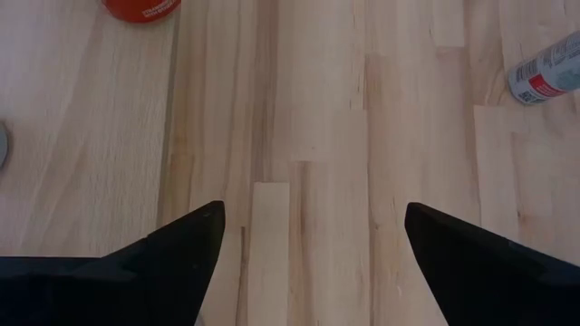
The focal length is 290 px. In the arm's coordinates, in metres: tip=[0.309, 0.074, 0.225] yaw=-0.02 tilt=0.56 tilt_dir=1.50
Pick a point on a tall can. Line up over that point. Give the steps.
Tall can: at (545, 77)
Where the gripper would land: (296, 226)
Offset right in the picture ≈ 0.279 m
Offset up in the picture ≈ 0.162 m
Picture right, in the arm's axes = (cos(yaw), sin(yaw)) = (cos(-0.02), sin(-0.02)) = (1.000, -0.020)
Picture up, in the arm's axes = (-sin(yaw), cos(yaw)) = (0.020, 1.000)
Move = offset right × picture right + offset up × picture up = 0.279 × (1.000, -0.020) + 0.162 × (0.020, 1.000) = (0.282, 0.156) m
Target = tip + move = (0.309, 0.074) + (0.282, 0.156) = (0.591, 0.230) m
Distance to move = √(0.282² + 0.156²) = 0.322 m
Lined up before the move (within 0.02 m)? 0.322 ≥ 0.02, so no
